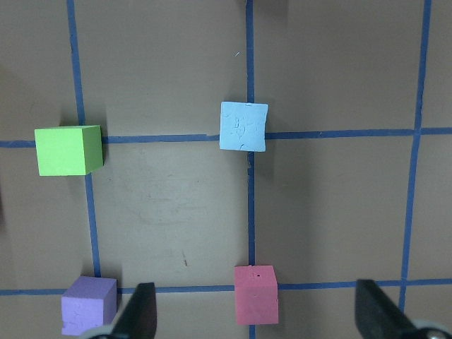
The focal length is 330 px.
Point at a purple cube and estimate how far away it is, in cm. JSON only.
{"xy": [88, 303], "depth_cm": 45.9}
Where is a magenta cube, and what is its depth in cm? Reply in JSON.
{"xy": [255, 282], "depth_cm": 46.8}
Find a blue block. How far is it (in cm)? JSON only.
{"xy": [242, 121], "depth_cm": 41.1}
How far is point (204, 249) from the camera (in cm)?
50.6
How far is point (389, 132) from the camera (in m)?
0.474
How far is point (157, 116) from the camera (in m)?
0.467
